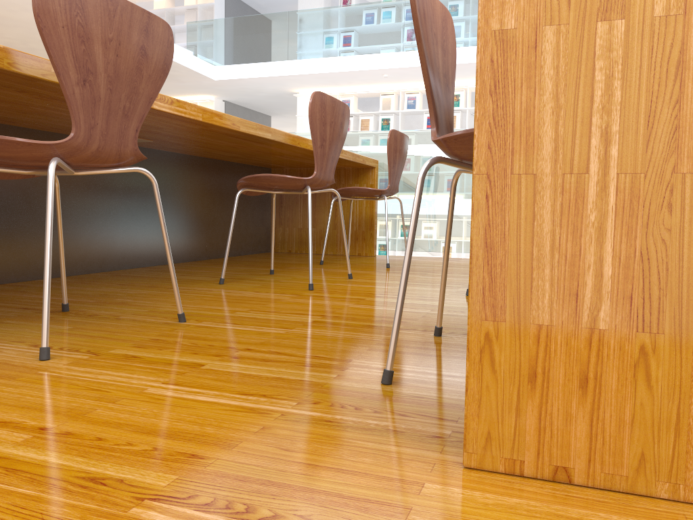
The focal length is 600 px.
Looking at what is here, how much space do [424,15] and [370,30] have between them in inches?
323

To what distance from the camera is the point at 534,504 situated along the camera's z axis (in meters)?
0.56

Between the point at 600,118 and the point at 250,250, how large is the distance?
330 centimetres

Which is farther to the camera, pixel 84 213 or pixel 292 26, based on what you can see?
pixel 292 26

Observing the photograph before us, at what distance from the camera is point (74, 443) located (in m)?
0.69

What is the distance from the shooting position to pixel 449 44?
1.23m

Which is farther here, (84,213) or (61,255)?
(84,213)

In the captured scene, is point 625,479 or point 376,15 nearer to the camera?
point 625,479

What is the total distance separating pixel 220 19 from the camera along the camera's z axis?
375 inches

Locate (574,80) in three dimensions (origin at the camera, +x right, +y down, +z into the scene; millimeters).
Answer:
(220, -172, 577)

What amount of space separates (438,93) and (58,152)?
0.73 meters

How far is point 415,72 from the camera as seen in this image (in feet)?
28.7

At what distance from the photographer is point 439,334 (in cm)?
133

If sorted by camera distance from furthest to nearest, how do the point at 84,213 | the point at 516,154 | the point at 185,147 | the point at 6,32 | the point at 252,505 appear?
1. the point at 6,32
2. the point at 185,147
3. the point at 84,213
4. the point at 516,154
5. the point at 252,505

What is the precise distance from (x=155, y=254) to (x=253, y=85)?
7.57 meters

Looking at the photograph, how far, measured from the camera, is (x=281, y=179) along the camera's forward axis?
2135mm

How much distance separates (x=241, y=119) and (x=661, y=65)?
1789 mm

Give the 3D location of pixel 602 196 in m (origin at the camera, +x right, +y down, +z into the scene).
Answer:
(0.25, -0.06, 0.58)

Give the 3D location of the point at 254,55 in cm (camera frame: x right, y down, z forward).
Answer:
(-144, -320, 938)

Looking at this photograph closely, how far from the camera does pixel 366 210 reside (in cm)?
378

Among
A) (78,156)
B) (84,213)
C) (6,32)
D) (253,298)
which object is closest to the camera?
(78,156)

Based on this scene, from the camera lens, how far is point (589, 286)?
59 centimetres

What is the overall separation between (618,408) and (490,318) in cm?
15
